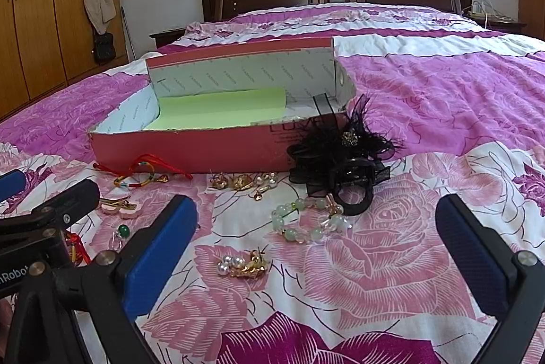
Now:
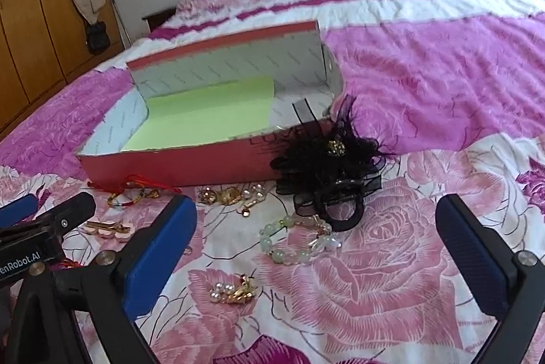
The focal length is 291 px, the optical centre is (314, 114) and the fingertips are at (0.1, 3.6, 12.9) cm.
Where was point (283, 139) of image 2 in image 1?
[302, 128]
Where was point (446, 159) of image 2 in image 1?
[448, 161]
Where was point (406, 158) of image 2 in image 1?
[411, 158]
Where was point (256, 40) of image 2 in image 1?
[274, 51]
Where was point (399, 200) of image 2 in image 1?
[406, 190]
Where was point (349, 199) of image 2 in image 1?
[360, 184]
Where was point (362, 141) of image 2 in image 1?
[373, 135]
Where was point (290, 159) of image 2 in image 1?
[306, 148]
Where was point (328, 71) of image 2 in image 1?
[339, 86]
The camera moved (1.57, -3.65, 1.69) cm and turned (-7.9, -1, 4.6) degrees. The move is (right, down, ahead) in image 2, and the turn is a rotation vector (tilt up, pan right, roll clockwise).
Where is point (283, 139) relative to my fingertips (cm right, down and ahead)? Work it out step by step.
Same point in image 1: (302, 128)
Lens distortion: small
With the camera's turn undone = (302, 128) rotated by (7.9, 1, -4.6) degrees = (307, 89)
Parallax in y = 89 − 139 = -50 px
Pixels from centre = 89 − 114 = -25 px
Depth = (focal length × move down − pixels from centre × move ahead) ÷ parallax = (291 × (-3.65) − (-25) × 1.69) ÷ (-50) = (-1062.15 − (-42.25)) ÷ (-50) = -1019.9 ÷ (-50) = 20.4 cm
Right of the camera = (x − centre x) × depth ÷ focal length = (283 − 314) × 20.4 ÷ 291 = -2.2 cm
Down from the camera = (y − centre y) × depth ÷ focal length = (139 − 114) × 20.4 ÷ 291 = 1.8 cm
From the fingertips = (right, down, depth) − fingertips = (-2.2, 1.8, 20.4) − (0.1, 3.6, 12.9) = (-2.3, -1.8, 7.5) cm
Between the fingers? no
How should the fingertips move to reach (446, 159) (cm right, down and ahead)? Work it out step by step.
Same point in image 1: (448, 161)
Lens distortion: significant, but it mostly cancels in the depth
With the camera's turn undone = (448, 161) rotated by (7.9, 1, -4.6) degrees = (455, 110)
Parallax in y = 110 − 159 = -49 px
Pixels from centre = 110 − 114 = -4 px
Depth = (focal length × move down − pixels from centre × move ahead) ÷ parallax = (291 × (-3.65) − (-4) × 1.69) ÷ (-49) = (-1062.15 − (-6.76)) ÷ (-49) = -1055.39 ÷ (-49) = 21.5 cm
Right of the camera ≈ 10.6 cm
Down from the camera ≈ 3.5 cm
From the fingertips = (right, down, depth) − fingertips = (10.6, 3.5, 21.5) − (0.1, 3.6, 12.9) = (10.5, -0.1, 8.6) cm
Between the fingers? no
